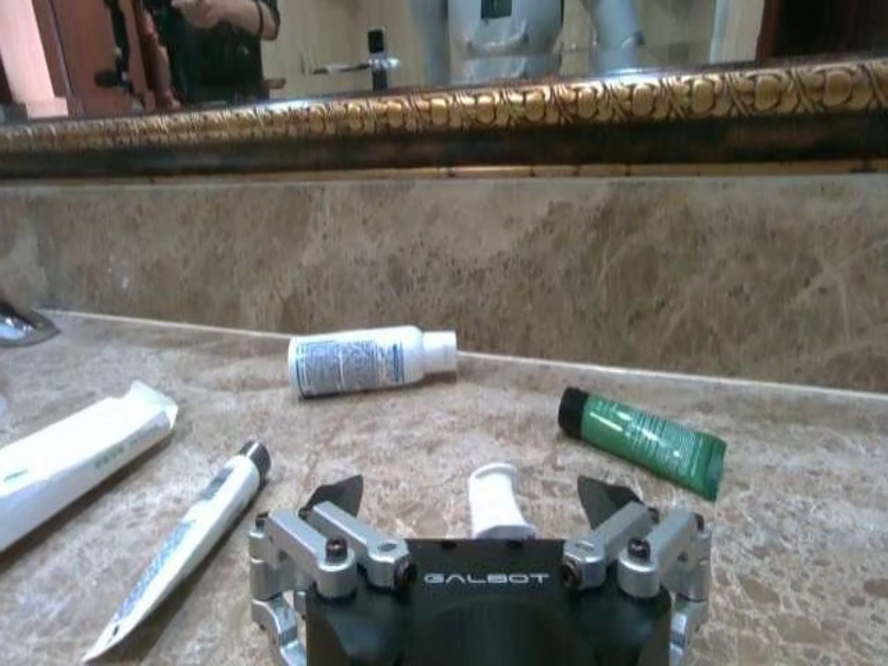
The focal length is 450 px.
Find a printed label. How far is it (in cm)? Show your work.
Position in the image: (365, 361)
Opposite edges: (297, 369), (402, 365)
Apparent size = √((402 − 297)² + (369 − 365)²) = 105 px
Actual size ≈ 8.5 cm
Distance from the camera = focal length × actual size ÷ apparent size = 450 × 8.5 ÷ 105 = 36.4 cm
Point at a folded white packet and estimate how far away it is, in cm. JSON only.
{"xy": [78, 450], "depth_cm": 28.5}
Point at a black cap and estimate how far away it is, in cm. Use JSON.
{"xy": [572, 412], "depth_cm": 30.9}
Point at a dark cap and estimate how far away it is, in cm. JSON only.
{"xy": [257, 455], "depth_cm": 28.6}
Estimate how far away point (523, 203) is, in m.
0.382
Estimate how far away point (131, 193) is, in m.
0.508
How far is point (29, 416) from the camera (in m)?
0.380
